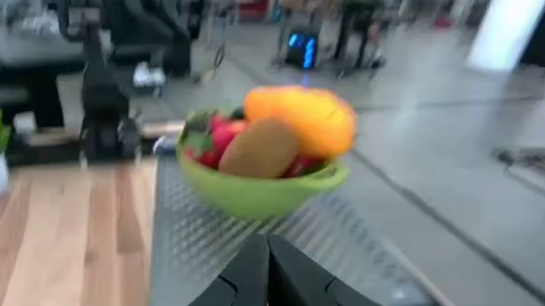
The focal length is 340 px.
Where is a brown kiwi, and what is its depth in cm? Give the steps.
Position in the image: (258, 156)
Endpoints: (227, 148), (297, 148)
Size in the image = 297 - 227 = 70 px
Physical size ≈ 6.1 cm
Depth = focal length × physical size / size in the image = 340 × 6.1 / 70 = 29.6 cm
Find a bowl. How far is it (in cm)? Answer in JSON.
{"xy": [256, 199], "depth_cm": 29.0}
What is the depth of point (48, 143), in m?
0.733
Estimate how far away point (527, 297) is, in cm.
159.2
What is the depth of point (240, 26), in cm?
628.2
